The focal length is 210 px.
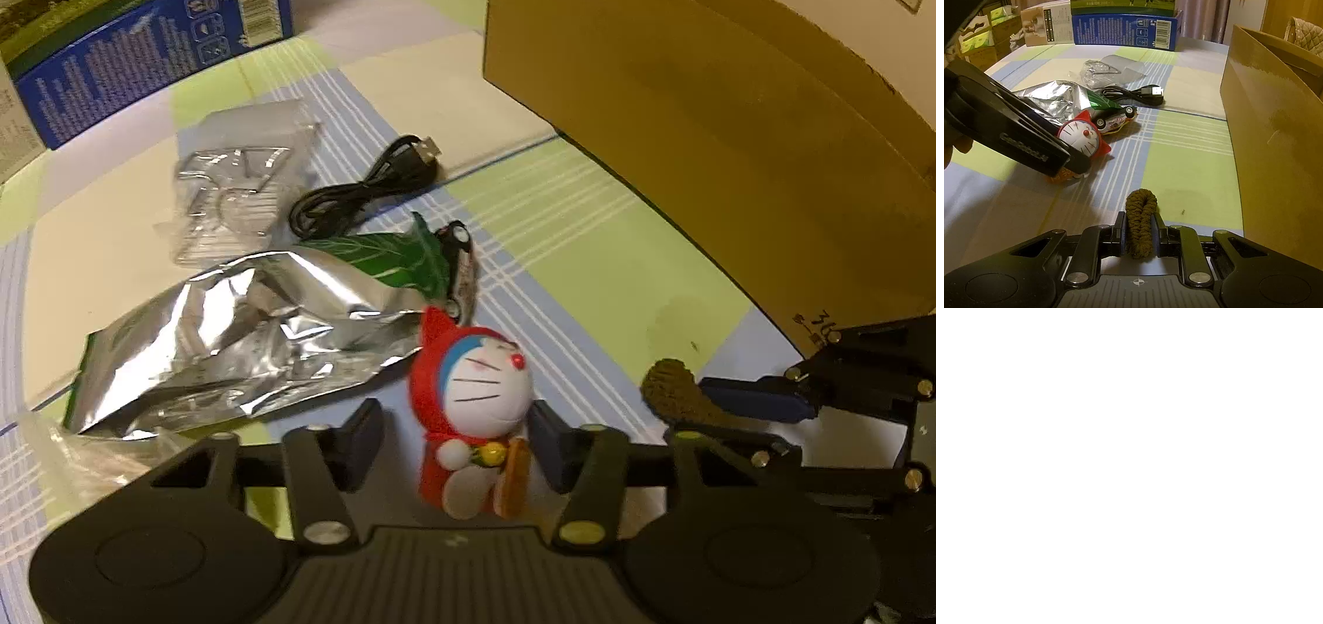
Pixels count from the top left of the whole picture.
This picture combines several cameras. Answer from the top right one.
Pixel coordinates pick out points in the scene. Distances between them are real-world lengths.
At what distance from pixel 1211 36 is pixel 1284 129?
55.81 inches

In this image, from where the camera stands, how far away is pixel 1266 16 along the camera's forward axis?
1.490 ft

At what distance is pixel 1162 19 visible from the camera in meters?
0.418

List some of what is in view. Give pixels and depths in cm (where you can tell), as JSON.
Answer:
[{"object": "doll", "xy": [1083, 138], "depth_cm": 18.6}, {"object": "toy car", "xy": [1115, 120], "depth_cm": 23.1}, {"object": "cardboard box", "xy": [1291, 147], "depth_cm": 10.2}, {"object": "blue milk carton", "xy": [1125, 31], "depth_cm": 46.2}, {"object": "brown braided rope", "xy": [1141, 220]}]

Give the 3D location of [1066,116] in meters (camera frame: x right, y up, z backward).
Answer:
(-0.081, 0.047, -0.245)

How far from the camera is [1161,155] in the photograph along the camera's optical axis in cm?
22.7

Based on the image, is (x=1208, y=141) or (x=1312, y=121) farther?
(x=1208, y=141)

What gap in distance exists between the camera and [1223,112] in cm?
29.3

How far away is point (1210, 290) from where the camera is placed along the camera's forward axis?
49mm

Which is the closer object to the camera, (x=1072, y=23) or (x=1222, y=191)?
(x=1222, y=191)

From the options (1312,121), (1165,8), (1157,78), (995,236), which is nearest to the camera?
(1312,121)

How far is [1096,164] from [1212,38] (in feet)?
4.618

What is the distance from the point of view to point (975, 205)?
0.567 feet

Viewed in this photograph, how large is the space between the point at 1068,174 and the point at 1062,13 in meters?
0.507

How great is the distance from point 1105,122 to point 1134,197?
10.8 centimetres

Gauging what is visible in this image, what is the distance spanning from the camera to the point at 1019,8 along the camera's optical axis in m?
1.057

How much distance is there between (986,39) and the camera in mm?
810

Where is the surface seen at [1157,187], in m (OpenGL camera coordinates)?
(0.023, -0.032, -0.196)
